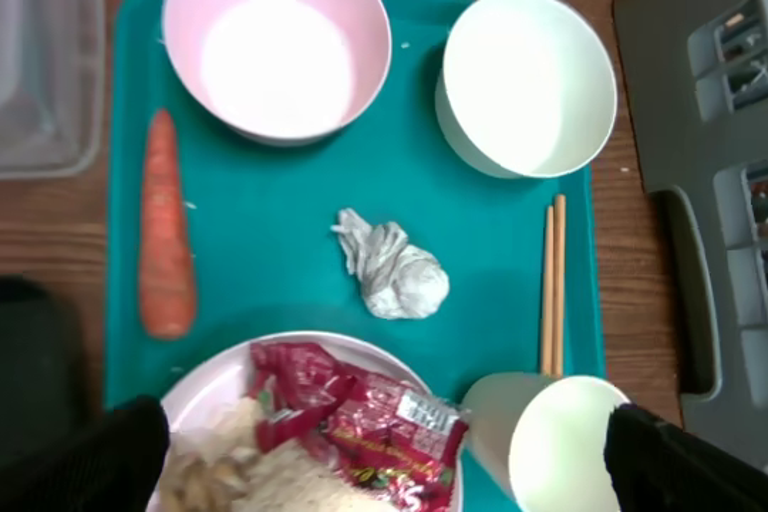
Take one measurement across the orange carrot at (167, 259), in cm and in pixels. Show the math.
True span ≈ 12.8 cm
Opposite edges: (167, 111), (167, 339)
Span in the image = 339 − 111 = 228 px
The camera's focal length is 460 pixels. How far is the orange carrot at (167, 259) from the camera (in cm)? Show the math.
Distance = focal length × true span ÷ span in the image = 460 × 12.8 ÷ 228 = 25.8 cm
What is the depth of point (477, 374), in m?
0.30
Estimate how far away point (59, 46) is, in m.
0.25
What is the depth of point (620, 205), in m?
0.35
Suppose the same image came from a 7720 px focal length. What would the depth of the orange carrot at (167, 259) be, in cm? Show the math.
Distance = focal length × true span ÷ span in the image = 7720 × 12.8 ÷ 228 = 433.4 cm
